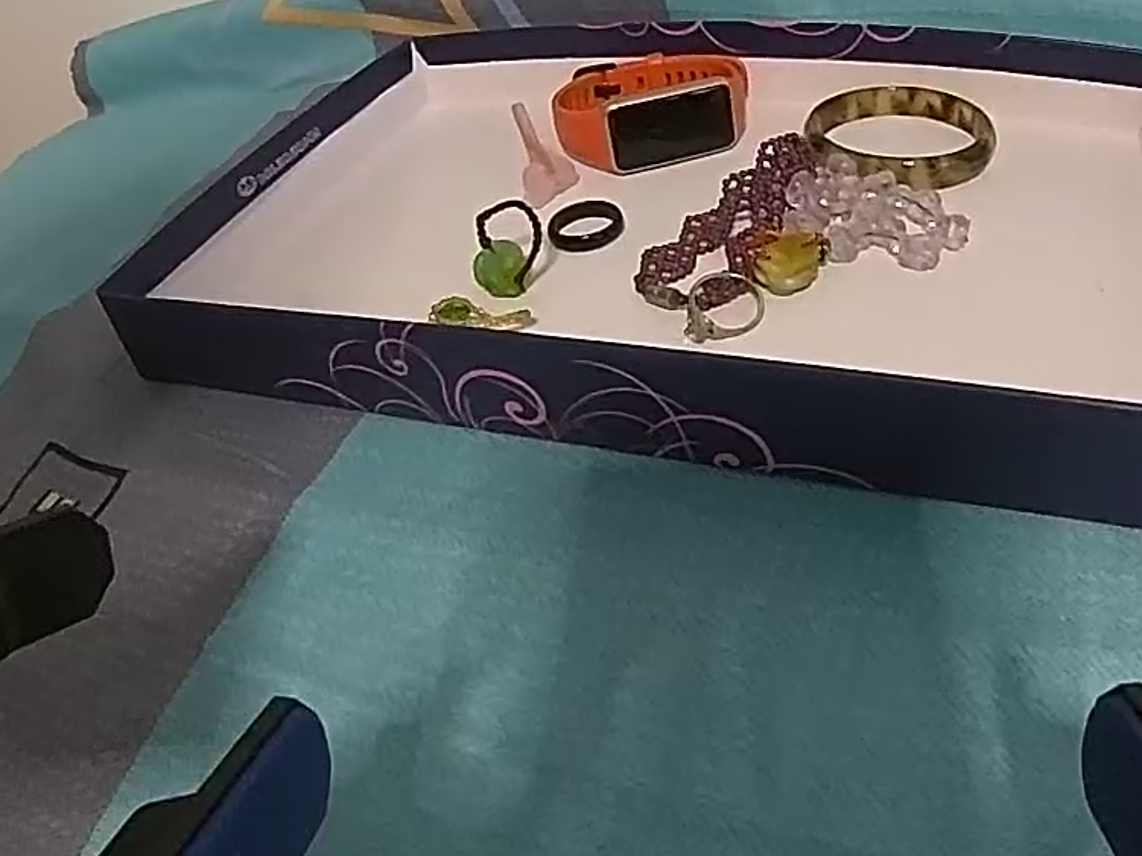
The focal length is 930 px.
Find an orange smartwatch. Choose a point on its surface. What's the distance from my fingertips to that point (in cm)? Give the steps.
Where the fingertips would meet: pixel (708, 702), depth ≈ 12.9 cm
Orange smartwatch: pixel (657, 110), depth ≈ 27.8 cm
Ahead = object depth − fingertip depth = 27.8 − 12.9 = 14.9 cm
Right of the fingertips ≈ -1.5 cm
Down from the fingertips ≈ -14.1 cm
Straight-line distance = √(ahead² + right² + down²) = √(14.9² + (-1.5)² + (-14.1)²) = 20.6 cm
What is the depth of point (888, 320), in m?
0.223
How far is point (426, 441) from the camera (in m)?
0.213
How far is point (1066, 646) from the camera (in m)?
0.153
